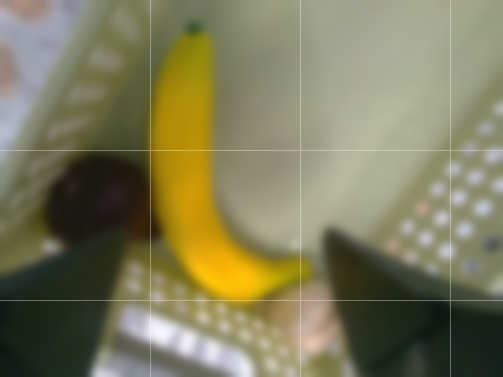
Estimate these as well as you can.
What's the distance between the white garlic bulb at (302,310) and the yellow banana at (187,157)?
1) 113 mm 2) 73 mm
1) 113 mm
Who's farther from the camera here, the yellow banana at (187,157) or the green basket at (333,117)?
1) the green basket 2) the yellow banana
1) the green basket
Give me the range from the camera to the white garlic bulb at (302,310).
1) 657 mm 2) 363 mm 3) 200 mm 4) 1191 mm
3) 200 mm
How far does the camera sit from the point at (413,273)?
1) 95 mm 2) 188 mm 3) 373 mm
1) 95 mm
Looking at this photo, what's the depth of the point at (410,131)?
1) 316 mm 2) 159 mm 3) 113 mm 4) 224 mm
4) 224 mm
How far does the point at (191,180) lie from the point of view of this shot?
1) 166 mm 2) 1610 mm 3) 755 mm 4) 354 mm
1) 166 mm
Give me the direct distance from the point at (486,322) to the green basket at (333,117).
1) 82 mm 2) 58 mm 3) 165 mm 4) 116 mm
3) 165 mm
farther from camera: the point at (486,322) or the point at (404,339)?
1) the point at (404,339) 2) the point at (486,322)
1) the point at (404,339)
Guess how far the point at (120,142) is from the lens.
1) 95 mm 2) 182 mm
2) 182 mm
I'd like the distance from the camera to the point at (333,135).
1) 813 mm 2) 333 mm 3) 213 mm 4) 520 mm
3) 213 mm
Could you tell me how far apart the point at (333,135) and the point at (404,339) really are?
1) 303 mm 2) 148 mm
2) 148 mm
